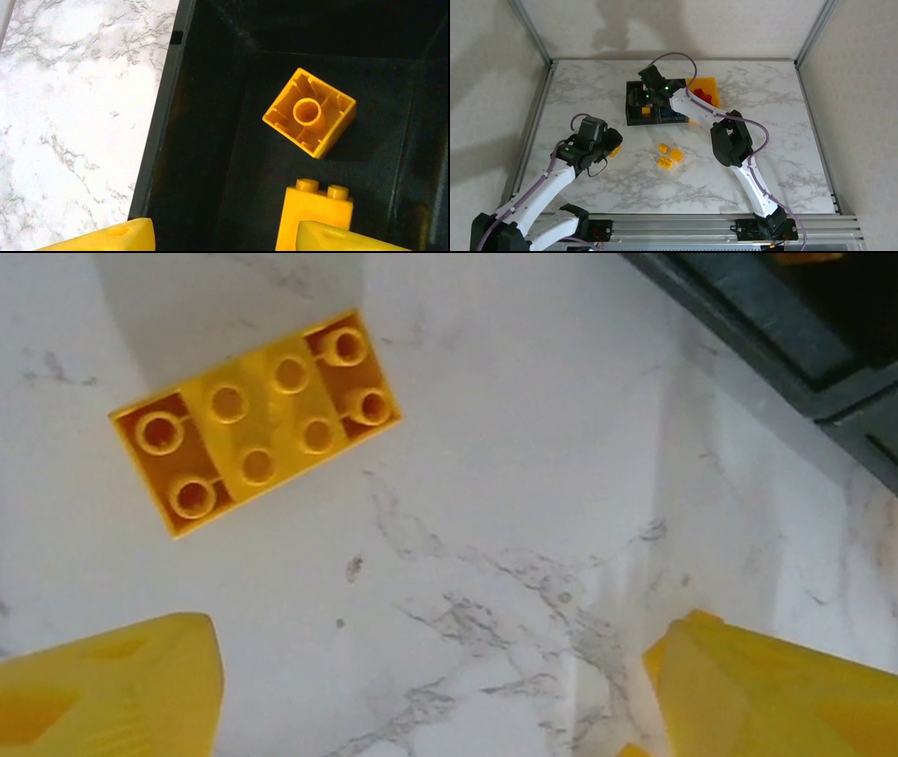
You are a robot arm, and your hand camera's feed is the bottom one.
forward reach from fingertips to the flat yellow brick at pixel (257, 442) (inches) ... 2.9
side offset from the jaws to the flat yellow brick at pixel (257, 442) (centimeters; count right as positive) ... -4.4
